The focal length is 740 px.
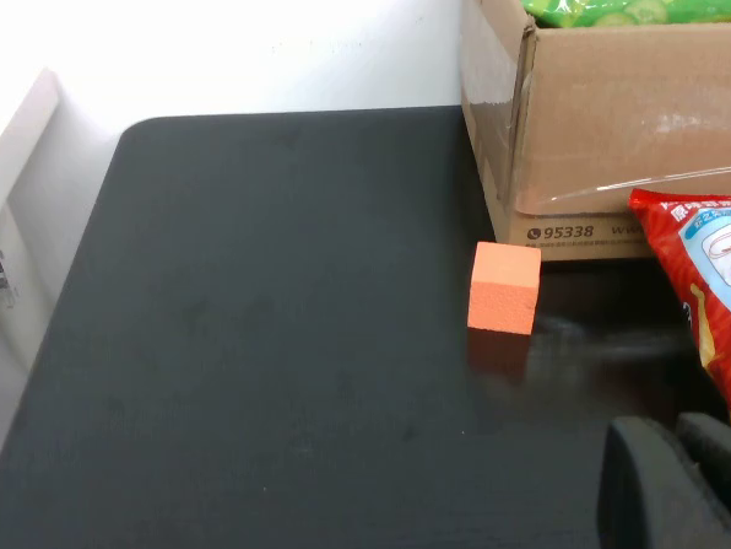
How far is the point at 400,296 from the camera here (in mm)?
454

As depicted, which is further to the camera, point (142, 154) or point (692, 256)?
point (142, 154)

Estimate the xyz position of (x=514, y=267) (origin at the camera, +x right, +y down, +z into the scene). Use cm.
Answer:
(8.4, -0.4, 41.7)

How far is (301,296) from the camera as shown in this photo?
0.457 meters

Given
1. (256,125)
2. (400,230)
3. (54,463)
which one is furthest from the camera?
(256,125)

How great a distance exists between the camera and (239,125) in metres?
0.624

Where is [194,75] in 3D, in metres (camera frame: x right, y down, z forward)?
(-0.142, -0.165, 0.620)

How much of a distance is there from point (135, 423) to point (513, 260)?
22.2 cm

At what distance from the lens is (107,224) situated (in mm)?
522

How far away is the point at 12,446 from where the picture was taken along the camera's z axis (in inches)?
14.84

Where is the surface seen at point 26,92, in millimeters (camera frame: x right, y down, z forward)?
(-255, -137, 566)

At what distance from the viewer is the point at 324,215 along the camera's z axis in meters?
0.523

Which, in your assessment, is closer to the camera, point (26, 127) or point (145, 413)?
point (145, 413)

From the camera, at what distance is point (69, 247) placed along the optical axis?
2.360ft

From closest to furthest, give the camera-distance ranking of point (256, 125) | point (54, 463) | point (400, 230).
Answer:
point (54, 463) < point (400, 230) < point (256, 125)

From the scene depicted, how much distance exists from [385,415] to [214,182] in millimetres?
258

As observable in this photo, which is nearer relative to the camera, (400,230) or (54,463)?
(54,463)

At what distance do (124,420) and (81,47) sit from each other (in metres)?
0.349

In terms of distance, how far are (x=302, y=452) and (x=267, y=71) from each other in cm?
36.5

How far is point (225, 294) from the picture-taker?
1.510 feet

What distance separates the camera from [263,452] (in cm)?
36.8

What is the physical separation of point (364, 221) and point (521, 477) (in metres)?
0.223

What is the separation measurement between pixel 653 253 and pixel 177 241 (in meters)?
0.311
